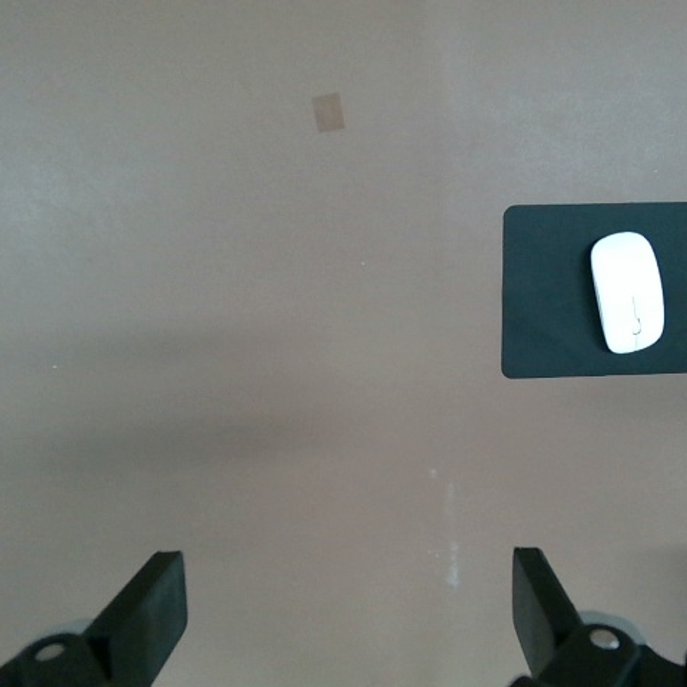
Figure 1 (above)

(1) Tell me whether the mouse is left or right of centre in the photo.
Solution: Right
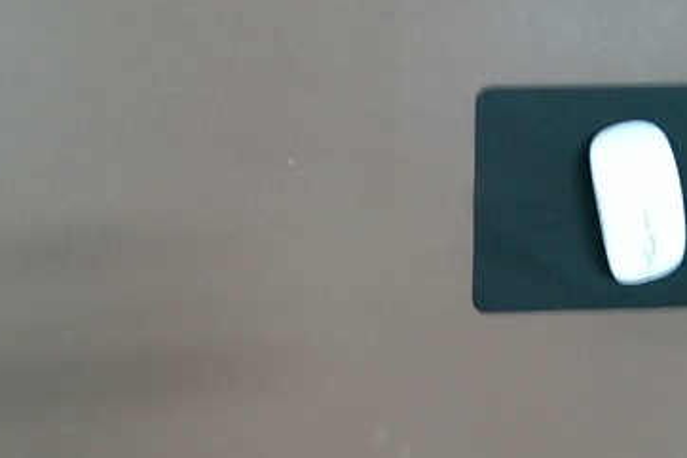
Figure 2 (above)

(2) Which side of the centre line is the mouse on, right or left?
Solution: Right
